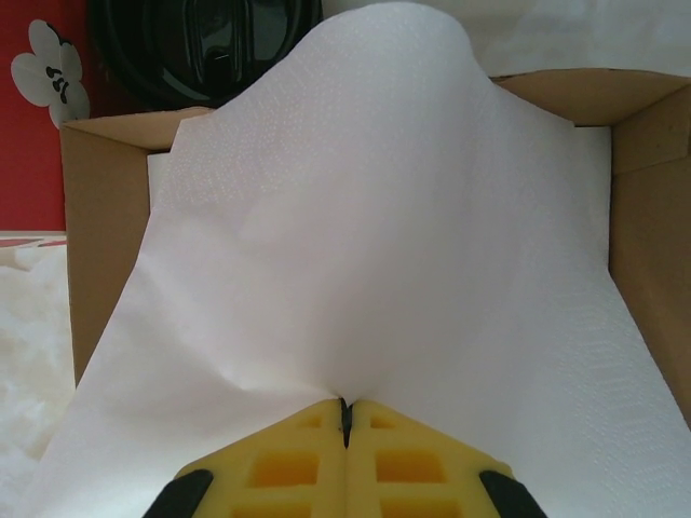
What's the range from the camera to point (23, 282) (centimetres)? Roughly is fine. Answer in a sentence.
That's 23 centimetres.

Depth estimate for point (503, 71), please. [centimetres] Roughly is fine. Tell me briefly.
Close to 18 centimetres.

depth from camera for point (519, 105)
[centimetres] Roughly is fine. Tell me briefly.
Estimated at 14 centimetres.

Quick one: how much further out is point (402, 161) than point (323, 459) (centimetres)? Roughly is fine. Answer in a sentence.
It's 5 centimetres farther away.

Can you tell how far point (206, 424) is from the camera (centimetres)? Roughly is fine. Tell me briefly.
Close to 13 centimetres.

Please tell me the depth of point (11, 198) as seen from the camera. [centimetres] Roughly is fine. Answer in a sentence.
It's 14 centimetres away.

